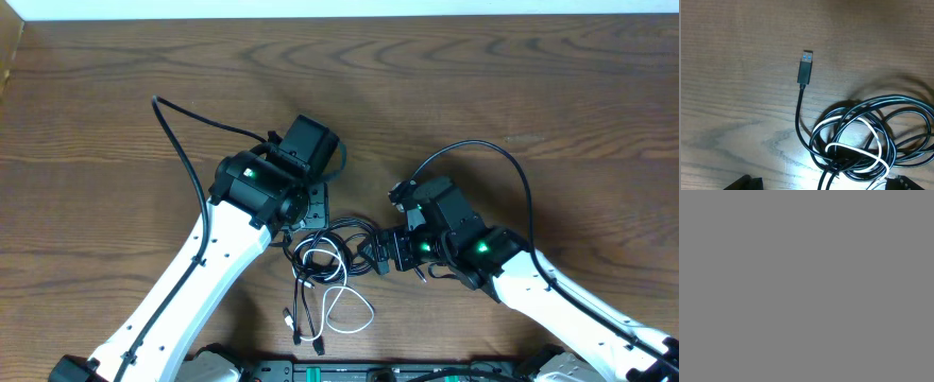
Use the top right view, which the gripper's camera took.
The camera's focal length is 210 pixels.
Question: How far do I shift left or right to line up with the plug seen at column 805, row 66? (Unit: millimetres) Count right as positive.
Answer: -24

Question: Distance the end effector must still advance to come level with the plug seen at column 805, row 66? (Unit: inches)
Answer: 7.3

